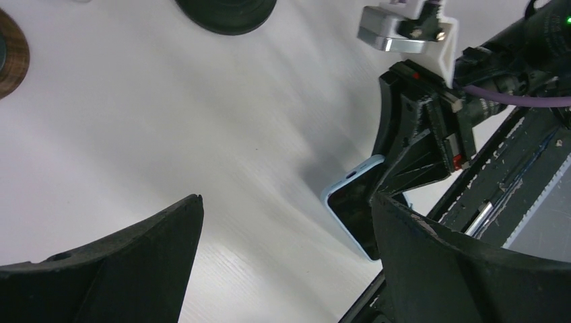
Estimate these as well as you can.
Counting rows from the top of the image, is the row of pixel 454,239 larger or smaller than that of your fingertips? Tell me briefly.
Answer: The row number is larger for pixel 454,239.
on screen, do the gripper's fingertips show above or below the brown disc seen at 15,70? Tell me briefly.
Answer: The gripper's fingertips appear below the brown disc seen at 15,70 in the frame.
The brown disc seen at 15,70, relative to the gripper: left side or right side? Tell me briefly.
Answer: That's left.
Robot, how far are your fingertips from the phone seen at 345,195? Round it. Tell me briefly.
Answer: approx 0.14 m
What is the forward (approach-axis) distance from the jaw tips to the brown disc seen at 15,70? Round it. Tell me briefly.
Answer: Approx. 0.14 m.
